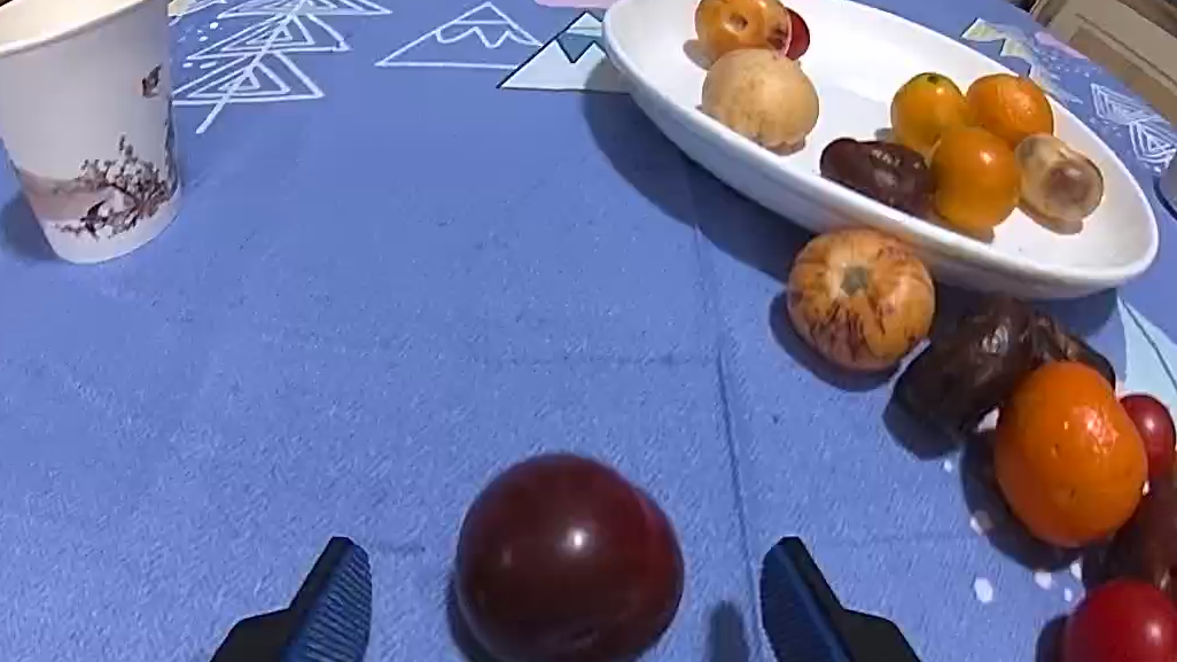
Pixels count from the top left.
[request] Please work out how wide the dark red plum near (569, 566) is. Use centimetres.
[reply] around 3.9 cm
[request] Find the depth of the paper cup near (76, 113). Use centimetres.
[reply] around 15.6 cm
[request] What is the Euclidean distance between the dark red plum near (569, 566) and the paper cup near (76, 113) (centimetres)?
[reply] around 18.1 cm
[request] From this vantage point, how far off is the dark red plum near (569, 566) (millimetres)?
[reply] around 106 mm
